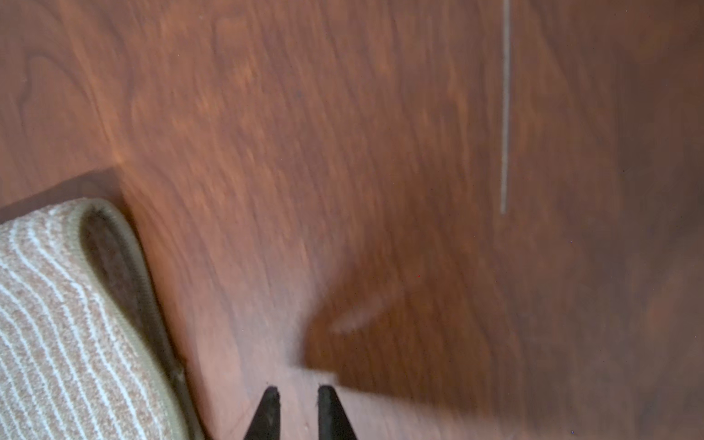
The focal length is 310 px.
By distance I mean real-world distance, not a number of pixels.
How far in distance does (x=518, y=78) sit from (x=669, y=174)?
35 mm

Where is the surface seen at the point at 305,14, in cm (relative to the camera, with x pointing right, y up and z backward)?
(-1.3, 4.9, -8.0)

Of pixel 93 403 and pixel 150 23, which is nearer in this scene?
pixel 150 23

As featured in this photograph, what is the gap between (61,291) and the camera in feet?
0.348

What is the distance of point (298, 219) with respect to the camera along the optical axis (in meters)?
0.091

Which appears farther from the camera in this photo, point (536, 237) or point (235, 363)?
point (235, 363)

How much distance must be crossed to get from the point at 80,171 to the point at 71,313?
0.178 feet

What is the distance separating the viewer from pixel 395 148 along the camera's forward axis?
83 millimetres

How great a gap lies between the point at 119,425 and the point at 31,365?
5.8 centimetres

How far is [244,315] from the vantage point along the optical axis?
100 millimetres

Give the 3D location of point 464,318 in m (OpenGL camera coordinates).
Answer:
(0.030, -0.025, -0.089)

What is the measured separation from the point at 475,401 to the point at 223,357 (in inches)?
3.27

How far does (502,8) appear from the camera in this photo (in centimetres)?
7.3

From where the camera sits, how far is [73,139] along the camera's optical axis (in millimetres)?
103

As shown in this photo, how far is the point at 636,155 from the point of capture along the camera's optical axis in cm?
7.5

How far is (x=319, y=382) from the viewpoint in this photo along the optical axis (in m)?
0.101

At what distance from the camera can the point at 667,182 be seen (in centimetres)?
7.5

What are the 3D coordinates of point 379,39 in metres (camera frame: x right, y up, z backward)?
(0.006, 0.041, -0.079)

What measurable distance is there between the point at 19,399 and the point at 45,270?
0.285 ft

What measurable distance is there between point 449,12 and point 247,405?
12.8 cm

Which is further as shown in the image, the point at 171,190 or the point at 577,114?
the point at 171,190
